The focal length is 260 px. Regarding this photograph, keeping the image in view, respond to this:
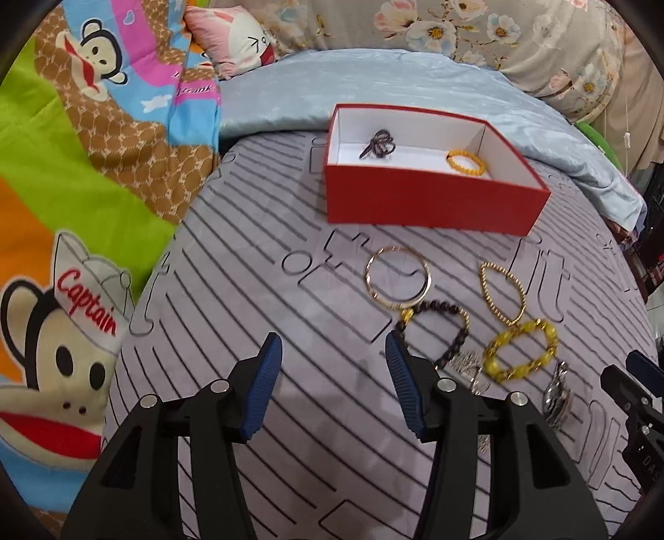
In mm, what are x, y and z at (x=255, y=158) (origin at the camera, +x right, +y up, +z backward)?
(-110, 160, -330)

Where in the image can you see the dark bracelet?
(435, 332)

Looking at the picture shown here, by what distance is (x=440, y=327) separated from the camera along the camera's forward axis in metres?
0.179

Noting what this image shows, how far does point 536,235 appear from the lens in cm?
22.7

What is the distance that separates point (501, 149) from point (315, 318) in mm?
319

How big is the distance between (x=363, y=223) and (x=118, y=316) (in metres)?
0.272

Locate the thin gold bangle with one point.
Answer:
(398, 279)

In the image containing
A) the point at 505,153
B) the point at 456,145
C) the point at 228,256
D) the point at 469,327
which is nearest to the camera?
the point at 469,327

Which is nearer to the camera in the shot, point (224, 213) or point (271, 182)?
point (224, 213)

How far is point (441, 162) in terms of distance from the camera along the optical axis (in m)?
0.310

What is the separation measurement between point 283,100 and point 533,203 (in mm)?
430

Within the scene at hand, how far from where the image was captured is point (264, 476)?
12.0 cm

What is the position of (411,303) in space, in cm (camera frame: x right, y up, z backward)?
(6.1, -2.6, -19.1)

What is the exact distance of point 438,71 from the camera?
0.645 meters

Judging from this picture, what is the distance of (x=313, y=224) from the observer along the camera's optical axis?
0.802 feet

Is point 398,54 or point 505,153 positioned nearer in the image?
point 505,153

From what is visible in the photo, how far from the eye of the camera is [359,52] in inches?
29.27

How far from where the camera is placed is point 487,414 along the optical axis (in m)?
0.062

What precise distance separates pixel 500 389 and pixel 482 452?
50mm
